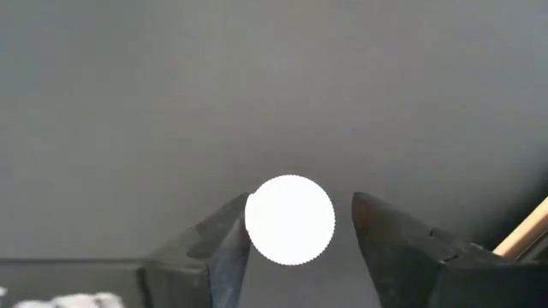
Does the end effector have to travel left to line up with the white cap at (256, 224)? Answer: yes
